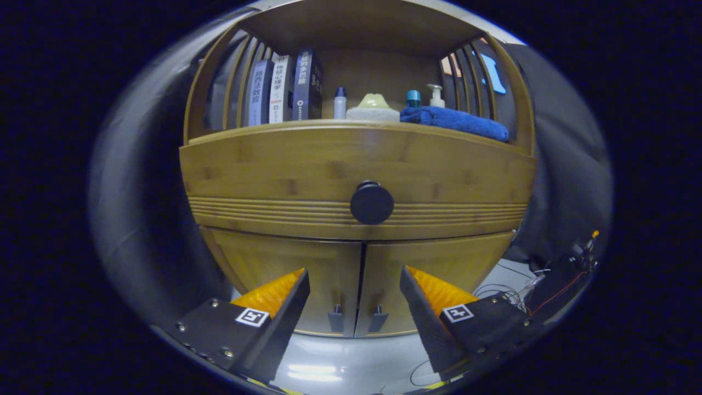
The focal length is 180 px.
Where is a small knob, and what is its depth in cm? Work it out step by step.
Pixel: (371, 201)
Opposite edges: (353, 194), (390, 213)
Size in pixels = √((390 - 353)² + (213 - 194)²) = 42 px
True size ≈ 3.5 cm
Depth = focal length · true size / size in pixels = 180 · 3.5 / 42 = 15.0 cm
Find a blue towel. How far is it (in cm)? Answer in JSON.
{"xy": [440, 117], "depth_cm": 20.7}
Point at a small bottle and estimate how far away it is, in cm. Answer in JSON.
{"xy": [340, 100], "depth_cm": 36.6}
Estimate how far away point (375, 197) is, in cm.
14.0
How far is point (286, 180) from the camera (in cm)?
17.2
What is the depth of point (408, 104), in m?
0.372
